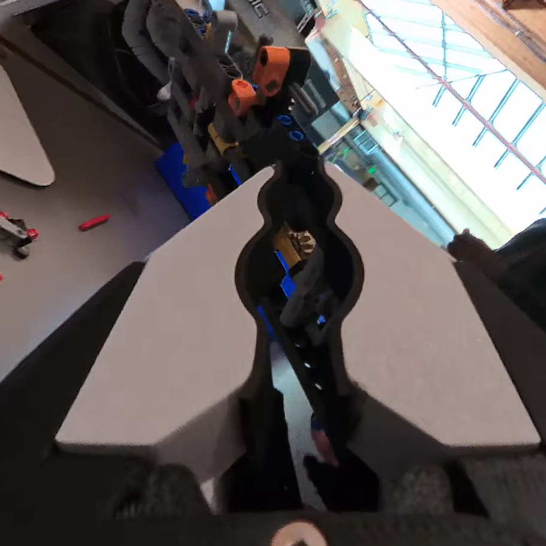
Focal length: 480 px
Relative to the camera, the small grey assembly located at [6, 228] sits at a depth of 26.4 centimeters.
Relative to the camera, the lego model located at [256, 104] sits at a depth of 15.6 centimeters.
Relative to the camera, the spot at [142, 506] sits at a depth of 6.3 centimeters.
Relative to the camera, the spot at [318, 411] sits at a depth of 14.0 centimeters.
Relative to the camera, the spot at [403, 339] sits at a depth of 7.8 centimeters.
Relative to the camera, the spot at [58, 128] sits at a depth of 42.8 centimeters.
